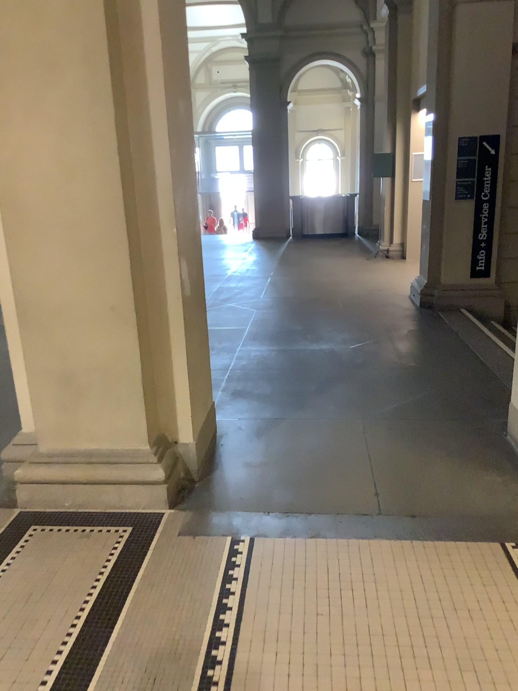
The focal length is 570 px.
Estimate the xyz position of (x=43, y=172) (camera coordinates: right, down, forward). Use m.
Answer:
(-0.90, -0.69, 2.42)

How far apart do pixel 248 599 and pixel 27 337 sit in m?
1.51

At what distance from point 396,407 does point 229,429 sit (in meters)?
1.13

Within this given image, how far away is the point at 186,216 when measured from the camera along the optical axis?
2.94 m

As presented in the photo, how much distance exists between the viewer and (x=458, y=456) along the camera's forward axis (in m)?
3.14

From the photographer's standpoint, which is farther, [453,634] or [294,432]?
[294,432]

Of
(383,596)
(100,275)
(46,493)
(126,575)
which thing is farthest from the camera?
(46,493)

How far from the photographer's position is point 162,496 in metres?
2.70

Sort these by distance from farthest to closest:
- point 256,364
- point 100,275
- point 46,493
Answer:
point 256,364 → point 46,493 → point 100,275

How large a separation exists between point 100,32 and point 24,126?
19.2 inches

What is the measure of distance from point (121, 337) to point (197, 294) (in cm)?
57

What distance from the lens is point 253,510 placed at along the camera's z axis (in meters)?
2.71

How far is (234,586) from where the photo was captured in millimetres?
2188

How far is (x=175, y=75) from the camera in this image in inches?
108

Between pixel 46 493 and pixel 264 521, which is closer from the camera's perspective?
pixel 264 521

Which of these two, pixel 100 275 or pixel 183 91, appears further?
pixel 183 91

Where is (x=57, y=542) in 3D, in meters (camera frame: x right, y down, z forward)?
(-0.88, 0.89, 2.51)

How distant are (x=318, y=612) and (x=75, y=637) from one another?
845 millimetres

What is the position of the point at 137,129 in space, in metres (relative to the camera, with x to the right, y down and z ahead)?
(-0.53, -0.91, 2.51)

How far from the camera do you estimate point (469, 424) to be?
3.53 metres

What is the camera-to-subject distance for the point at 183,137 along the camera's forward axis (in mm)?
2900

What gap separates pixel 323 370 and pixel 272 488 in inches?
72.4

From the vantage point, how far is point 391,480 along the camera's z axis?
2912mm
